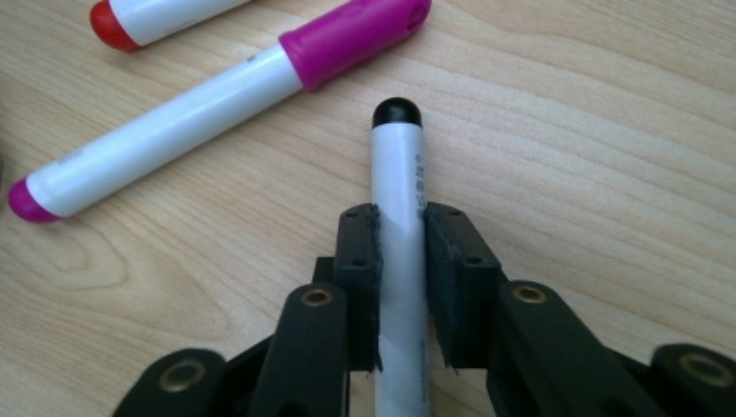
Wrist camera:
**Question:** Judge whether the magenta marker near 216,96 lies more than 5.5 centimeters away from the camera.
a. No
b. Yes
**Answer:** b. Yes

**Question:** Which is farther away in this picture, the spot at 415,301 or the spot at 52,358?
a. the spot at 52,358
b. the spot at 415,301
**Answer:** a. the spot at 52,358

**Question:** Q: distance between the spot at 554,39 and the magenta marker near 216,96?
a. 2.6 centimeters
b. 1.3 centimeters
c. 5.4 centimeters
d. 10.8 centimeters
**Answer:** d. 10.8 centimeters

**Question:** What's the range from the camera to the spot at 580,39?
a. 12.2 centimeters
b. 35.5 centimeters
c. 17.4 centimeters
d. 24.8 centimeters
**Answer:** a. 12.2 centimeters

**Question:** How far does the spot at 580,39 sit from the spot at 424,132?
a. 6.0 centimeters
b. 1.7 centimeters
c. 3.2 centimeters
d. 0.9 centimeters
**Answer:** a. 6.0 centimeters

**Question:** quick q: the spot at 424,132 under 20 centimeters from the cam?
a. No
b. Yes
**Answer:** b. Yes

